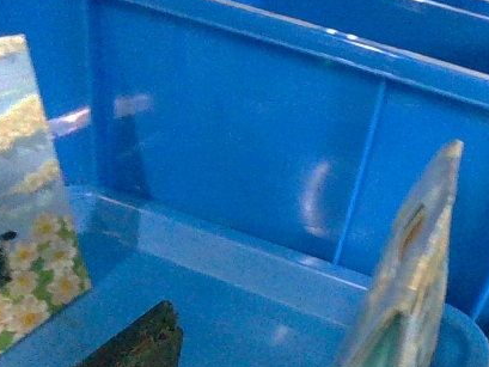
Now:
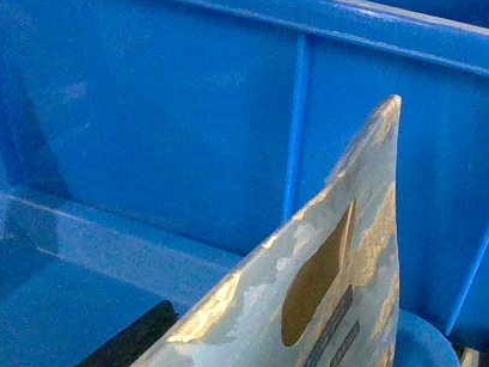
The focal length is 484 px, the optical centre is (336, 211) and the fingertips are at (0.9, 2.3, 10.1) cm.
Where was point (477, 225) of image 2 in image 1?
out of view
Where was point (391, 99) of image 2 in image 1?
[455, 143]
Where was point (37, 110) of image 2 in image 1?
[135, 123]
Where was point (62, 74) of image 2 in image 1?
[158, 93]
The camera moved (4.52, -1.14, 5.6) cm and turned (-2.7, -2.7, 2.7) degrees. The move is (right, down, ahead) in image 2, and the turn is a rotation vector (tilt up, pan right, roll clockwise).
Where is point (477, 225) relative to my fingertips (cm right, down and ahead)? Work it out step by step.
In image 1: out of view, so can't triangulate
Depth ≈ 21.8 cm
Right of the camera = (x - centre x) * depth / focal length = (477 - 336) * 21.8 / 484 = 6.4 cm
Down from the camera = (y - centre y) * depth / focal length = (225 - 211) * 21.8 / 484 = 0.6 cm
Offset = (right, down, depth) - fingertips = (6.4, 0.6, 21.8) - (0.9, 2.3, 10.1) = (5.5, -1.7, 11.7) cm
If I closed now, would that point be between the fingertips? no
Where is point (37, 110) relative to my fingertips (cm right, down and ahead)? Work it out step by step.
In image 1: (135, 123)
Lens distortion: small
With the camera's turn undone = (135, 123) rotated by (2.7, 2.7, -2.7) degrees = (155, 110)
Parallax in x = 155 - 37 = 118 px
Pixels from centre = 155 - 336 = -181 px
Depth = (focal length * move right - pixels from centre * move ahead) / parallax = (484 * 4.52 - (-181) * 5.6) / 118 = (2187.68 - (-1013.6)) / 118 = 3201.28 / 118 = 27.1 cm
Right of the camera ≈ -16.9 cm
Down from the camera ≈ -5.7 cm
Offset = (right, down, depth) - fingertips = (-16.9, -5.7, 27.1) - (0.9, 2.3, 10.1) = (-17.8, -8.0, 17.0) cm
If I closed now, would that point be between the fingertips? no
